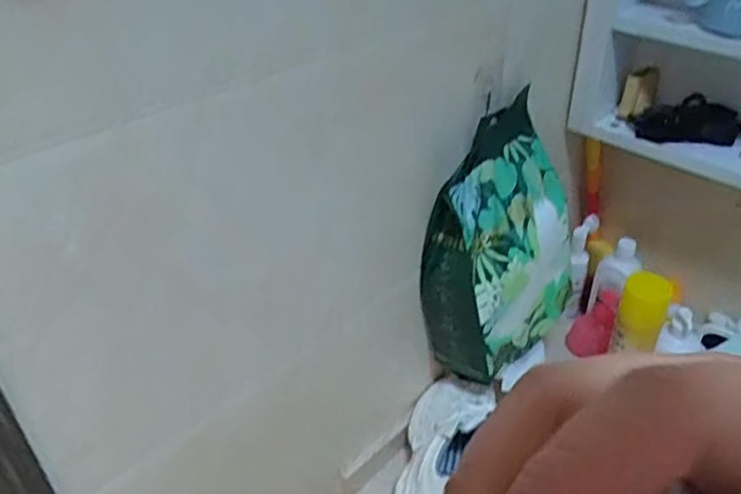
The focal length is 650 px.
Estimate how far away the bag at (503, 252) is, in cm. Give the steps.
Edge pixels: (485, 114), (494, 378)
True span ≈ 33.4 cm
Span in pixels = √((494 − 485)² + (378 − 114)²) = 264 px
Depth = focal length × true span ÷ span in pixels = 650 × 33.4 ÷ 264 = 82.2 cm
